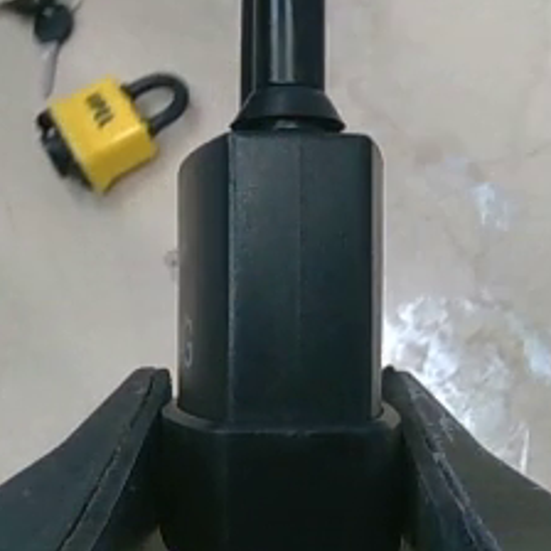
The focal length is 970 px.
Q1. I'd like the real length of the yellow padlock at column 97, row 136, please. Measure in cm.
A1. roughly 7.1 cm

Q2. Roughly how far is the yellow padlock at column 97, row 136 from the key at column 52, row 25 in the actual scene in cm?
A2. roughly 10.0 cm

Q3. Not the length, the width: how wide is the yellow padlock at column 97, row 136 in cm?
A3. roughly 4.3 cm

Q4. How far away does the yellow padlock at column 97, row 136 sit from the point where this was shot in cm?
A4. roughly 43.7 cm

